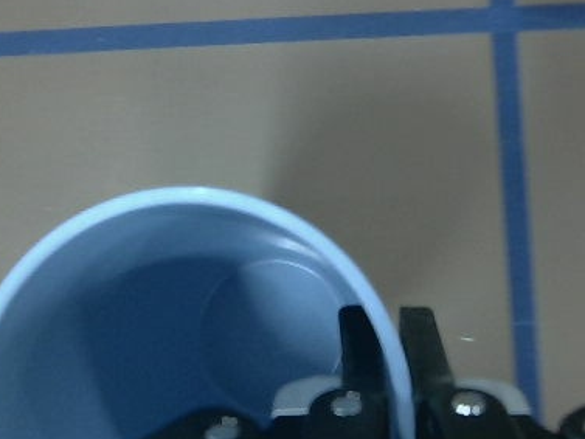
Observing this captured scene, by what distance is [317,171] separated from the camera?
28.2cm

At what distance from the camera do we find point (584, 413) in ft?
0.360

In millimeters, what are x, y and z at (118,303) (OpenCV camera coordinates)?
(-43, 21, 184)

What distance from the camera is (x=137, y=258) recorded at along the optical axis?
0.577ft

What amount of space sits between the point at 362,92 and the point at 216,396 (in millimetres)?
125

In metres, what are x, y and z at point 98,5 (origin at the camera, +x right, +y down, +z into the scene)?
(-0.076, -0.085, 0.287)

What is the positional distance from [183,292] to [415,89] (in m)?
0.124

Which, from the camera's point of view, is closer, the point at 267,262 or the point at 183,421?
the point at 183,421

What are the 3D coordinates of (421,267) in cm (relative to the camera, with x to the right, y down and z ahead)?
(5.0, 1.9, 28.0)

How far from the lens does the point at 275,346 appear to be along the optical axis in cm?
23.3

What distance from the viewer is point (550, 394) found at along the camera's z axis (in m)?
0.278

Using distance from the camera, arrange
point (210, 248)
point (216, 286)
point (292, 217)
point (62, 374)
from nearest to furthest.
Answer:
point (292, 217) < point (62, 374) < point (210, 248) < point (216, 286)

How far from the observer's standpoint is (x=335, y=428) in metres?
0.109

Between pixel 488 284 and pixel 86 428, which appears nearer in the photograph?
pixel 86 428

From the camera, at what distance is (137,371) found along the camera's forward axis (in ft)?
0.647

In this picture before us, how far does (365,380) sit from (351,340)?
0.055 feet

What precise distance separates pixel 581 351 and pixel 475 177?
0.078 meters

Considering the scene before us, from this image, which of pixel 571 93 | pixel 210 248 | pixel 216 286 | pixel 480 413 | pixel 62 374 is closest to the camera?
pixel 480 413

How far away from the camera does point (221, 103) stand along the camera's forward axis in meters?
0.285

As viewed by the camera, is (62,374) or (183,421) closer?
(183,421)

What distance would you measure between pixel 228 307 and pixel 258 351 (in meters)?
0.018

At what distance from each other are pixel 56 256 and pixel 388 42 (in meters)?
0.172

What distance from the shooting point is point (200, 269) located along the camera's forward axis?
0.685 feet
